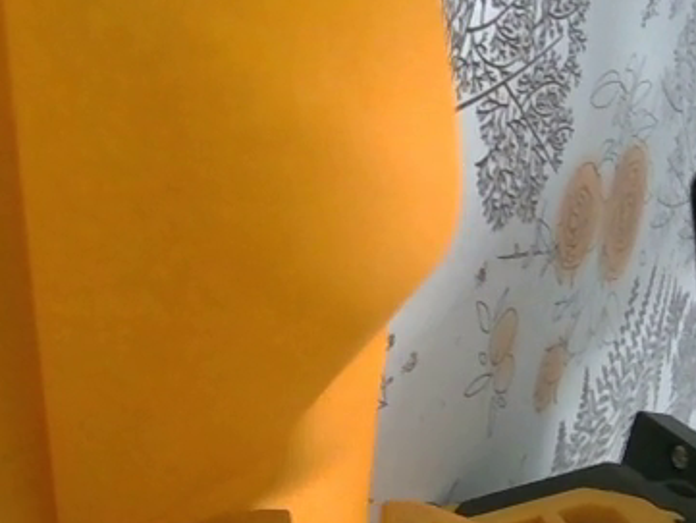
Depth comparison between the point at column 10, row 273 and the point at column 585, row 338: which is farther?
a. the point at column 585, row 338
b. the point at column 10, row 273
a
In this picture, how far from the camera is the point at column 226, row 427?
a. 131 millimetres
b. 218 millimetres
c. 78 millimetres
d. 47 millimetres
c
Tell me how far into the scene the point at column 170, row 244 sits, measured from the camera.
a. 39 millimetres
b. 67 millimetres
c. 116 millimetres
b
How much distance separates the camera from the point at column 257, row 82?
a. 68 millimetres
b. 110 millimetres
a
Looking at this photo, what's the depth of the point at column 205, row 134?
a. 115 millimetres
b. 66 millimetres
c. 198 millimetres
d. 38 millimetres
b
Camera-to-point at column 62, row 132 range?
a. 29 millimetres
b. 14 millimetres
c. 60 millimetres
c
